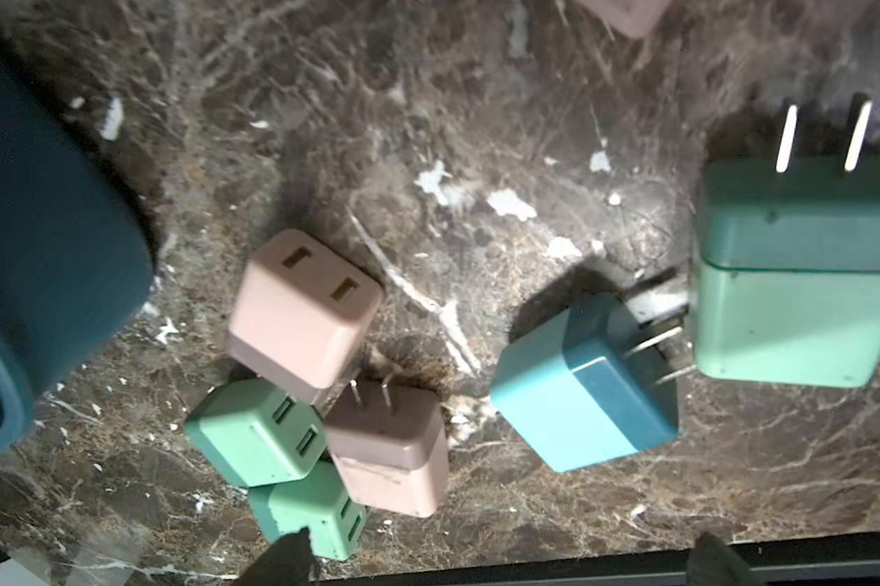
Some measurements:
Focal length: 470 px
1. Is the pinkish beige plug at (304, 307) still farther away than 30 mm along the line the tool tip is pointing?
yes
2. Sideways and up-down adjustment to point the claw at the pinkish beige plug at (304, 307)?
left 61 mm / up 13 mm
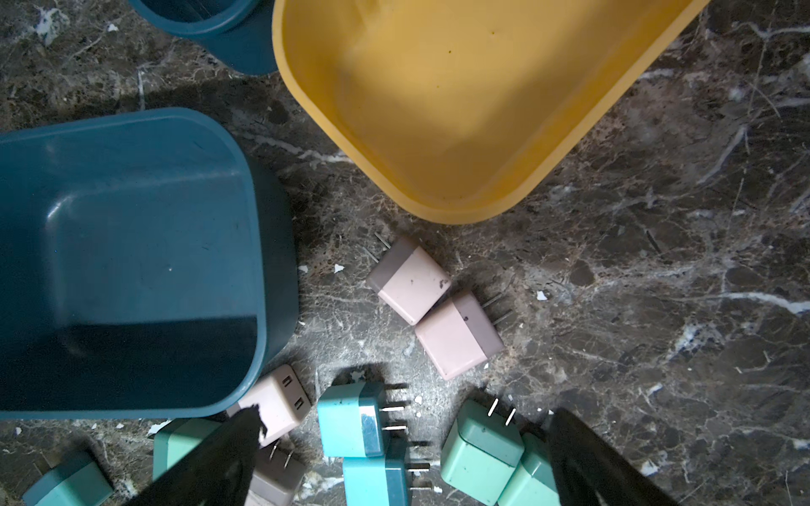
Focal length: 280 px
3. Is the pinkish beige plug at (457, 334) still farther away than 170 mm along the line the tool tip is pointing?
no
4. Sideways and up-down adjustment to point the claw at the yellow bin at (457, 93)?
right 38 mm / up 94 mm
